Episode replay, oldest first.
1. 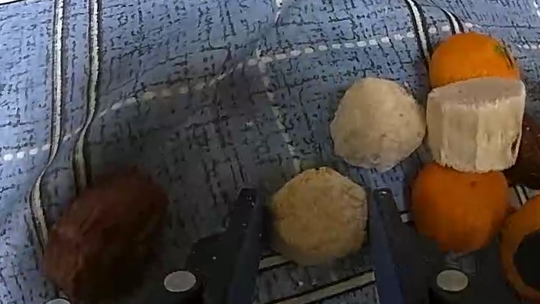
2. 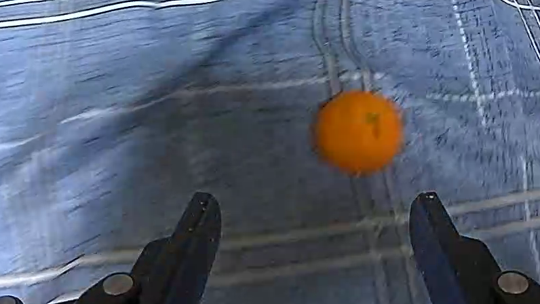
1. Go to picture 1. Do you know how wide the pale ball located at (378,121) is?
about 30 mm
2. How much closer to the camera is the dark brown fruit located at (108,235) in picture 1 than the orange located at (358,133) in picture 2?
71 mm
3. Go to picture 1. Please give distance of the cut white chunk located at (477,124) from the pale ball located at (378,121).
about 31 mm
